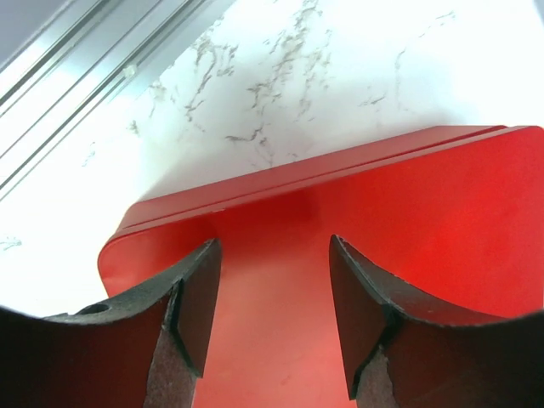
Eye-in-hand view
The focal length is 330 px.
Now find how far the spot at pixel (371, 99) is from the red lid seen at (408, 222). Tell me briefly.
They're about 10 cm apart.
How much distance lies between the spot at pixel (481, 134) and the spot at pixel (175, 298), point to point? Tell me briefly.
I'd say 19 cm.
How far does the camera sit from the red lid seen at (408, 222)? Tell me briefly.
18 cm.
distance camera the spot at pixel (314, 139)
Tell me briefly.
Close to 23 cm.
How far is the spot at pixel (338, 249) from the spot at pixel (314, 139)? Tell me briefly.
That's roughly 11 cm.
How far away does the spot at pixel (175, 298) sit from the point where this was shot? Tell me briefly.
I'd say 9 cm.
